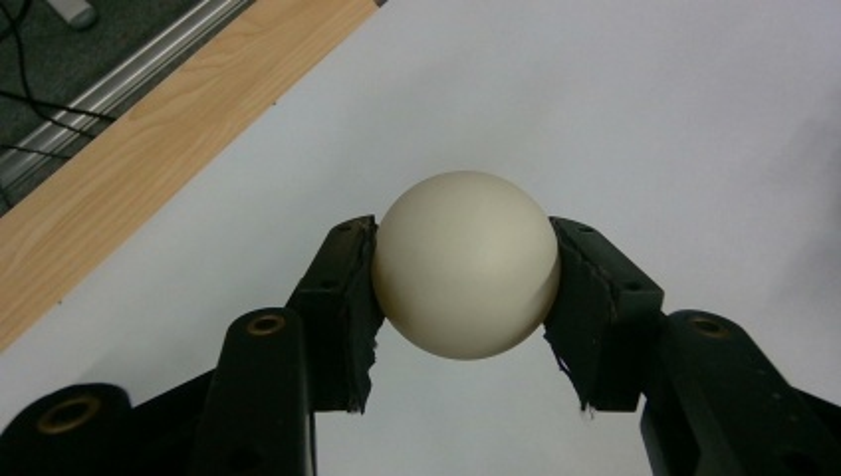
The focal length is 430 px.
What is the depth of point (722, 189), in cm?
30.3
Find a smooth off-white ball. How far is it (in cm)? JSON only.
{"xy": [465, 270], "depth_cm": 8.4}
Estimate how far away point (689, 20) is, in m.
0.34
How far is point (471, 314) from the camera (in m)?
0.08
